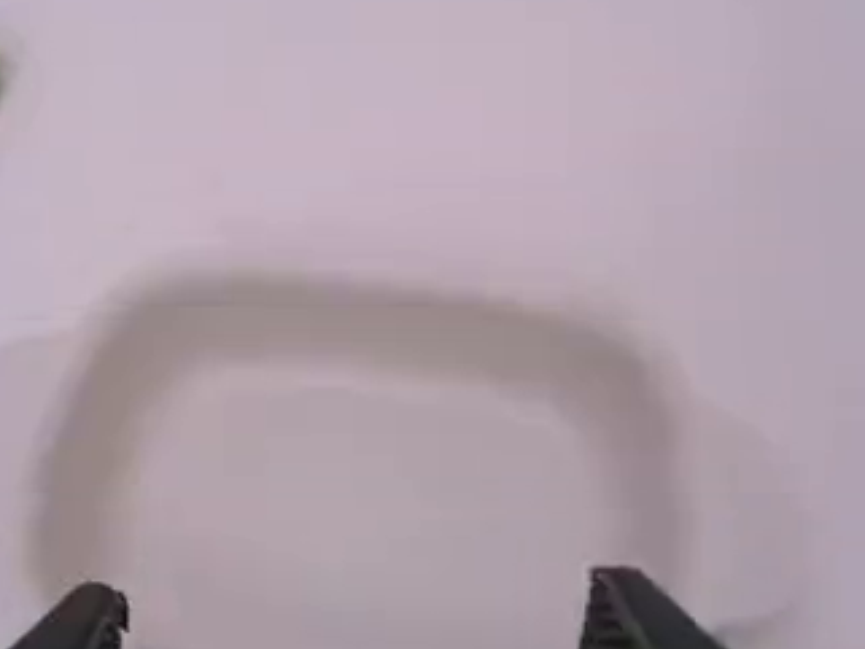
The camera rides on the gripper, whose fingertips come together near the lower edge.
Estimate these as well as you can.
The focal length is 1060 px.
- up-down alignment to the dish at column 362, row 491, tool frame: 5.7 inches down
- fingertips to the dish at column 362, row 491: 9.7 inches
